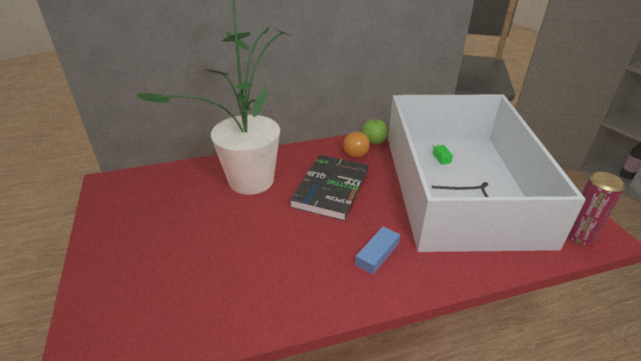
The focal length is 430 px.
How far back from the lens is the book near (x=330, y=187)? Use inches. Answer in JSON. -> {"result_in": 35.2}
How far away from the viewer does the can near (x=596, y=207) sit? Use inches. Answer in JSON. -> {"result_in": 29.1}
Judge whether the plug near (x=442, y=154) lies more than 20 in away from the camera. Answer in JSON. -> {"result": true}
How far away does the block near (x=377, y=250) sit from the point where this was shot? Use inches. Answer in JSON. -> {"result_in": 29.6}
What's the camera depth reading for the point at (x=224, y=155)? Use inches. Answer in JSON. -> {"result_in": 32.9}
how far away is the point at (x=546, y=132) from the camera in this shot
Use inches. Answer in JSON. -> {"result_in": 79.1}
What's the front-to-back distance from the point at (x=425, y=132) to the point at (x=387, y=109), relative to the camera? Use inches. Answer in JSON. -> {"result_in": 9.1}
